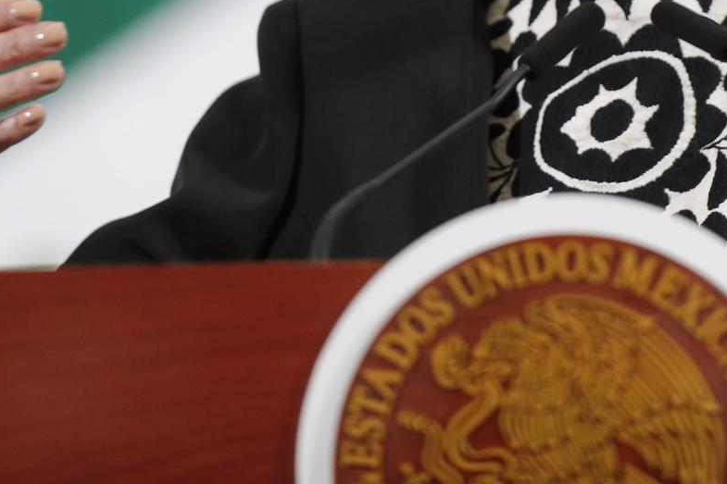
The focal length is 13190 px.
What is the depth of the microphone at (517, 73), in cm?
589.0
